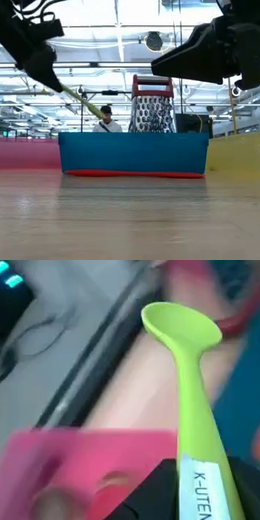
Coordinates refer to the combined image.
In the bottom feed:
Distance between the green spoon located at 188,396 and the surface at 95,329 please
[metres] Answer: 1.895 metres.
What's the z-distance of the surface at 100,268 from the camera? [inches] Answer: 88.6 inches.
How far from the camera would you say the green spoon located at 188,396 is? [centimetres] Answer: 11.3 centimetres.
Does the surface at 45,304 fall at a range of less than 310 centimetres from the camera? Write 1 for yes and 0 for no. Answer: 1
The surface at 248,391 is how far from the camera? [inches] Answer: 10.2 inches.
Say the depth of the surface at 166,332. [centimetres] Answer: 16.5 centimetres.
